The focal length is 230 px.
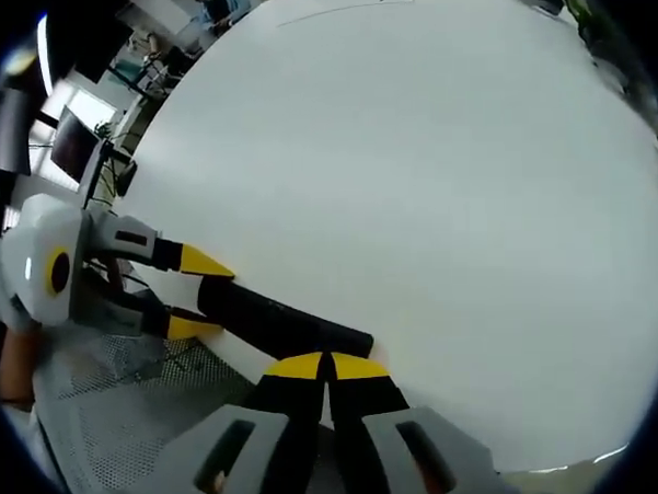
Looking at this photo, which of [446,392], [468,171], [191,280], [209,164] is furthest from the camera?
[209,164]

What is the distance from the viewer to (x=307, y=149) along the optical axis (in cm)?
18.8

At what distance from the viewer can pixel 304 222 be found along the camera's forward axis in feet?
0.56

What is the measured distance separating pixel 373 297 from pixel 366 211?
57mm

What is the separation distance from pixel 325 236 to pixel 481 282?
10.9 cm

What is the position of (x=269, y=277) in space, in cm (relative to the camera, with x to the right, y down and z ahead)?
(-4.5, 2.4, 17.3)

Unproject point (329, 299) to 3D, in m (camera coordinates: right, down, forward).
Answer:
(0.000, 0.035, 0.151)

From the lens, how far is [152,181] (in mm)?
327

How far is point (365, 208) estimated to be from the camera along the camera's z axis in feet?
0.51

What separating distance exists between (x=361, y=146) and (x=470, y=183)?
0.09m

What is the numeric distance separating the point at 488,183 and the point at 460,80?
0.11 m

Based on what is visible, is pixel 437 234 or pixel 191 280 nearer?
pixel 437 234

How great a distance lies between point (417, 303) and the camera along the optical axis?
0.13 metres

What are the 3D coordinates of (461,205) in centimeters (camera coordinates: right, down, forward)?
(8.5, -2.7, 13.0)

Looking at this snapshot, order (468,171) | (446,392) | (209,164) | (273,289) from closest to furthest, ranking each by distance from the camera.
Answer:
(446,392) < (468,171) < (273,289) < (209,164)

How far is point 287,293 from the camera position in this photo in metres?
0.16

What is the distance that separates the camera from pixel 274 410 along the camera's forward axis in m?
0.06

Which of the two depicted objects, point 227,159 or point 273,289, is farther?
point 227,159

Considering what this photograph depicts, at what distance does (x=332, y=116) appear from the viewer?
0.19 m

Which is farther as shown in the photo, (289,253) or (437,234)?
(289,253)

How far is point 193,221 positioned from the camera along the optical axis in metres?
0.23

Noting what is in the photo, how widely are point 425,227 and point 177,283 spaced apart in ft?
0.80

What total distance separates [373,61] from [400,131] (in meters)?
0.12
